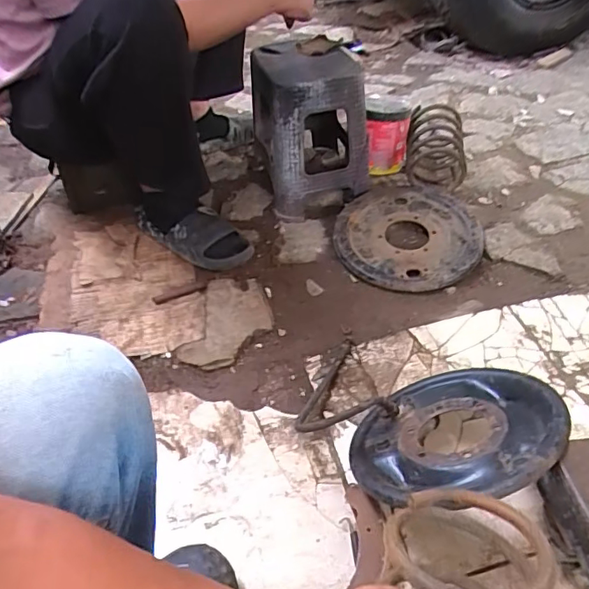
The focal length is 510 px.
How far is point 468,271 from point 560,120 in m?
0.759

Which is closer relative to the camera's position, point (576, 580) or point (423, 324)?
point (576, 580)

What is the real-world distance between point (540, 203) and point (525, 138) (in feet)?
1.094

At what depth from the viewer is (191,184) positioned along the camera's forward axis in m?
0.971

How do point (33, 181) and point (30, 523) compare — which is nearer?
point (30, 523)

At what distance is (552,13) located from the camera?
5.467ft

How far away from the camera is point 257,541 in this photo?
0.678m

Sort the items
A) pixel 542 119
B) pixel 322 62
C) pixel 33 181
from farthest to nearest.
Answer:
pixel 542 119 → pixel 33 181 → pixel 322 62

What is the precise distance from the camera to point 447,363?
876 millimetres

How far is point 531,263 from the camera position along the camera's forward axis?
100.7 centimetres

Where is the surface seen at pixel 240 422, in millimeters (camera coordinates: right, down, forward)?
(-85, 202, 807)

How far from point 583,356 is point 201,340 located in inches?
25.78

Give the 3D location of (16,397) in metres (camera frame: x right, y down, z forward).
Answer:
(-0.161, 0.060, 0.298)

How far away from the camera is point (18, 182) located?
50.92 inches

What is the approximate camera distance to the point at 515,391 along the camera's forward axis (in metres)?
0.701

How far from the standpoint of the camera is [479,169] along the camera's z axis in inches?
50.49

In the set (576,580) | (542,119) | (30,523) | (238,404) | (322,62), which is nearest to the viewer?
(30,523)

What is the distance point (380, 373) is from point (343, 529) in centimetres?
27.2

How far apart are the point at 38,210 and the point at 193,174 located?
501mm

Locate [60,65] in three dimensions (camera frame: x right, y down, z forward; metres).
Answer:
(-0.355, -0.347, 0.780)

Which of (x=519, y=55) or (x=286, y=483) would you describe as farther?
(x=519, y=55)

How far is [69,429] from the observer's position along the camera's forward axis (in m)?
0.305

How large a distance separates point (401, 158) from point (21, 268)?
888mm
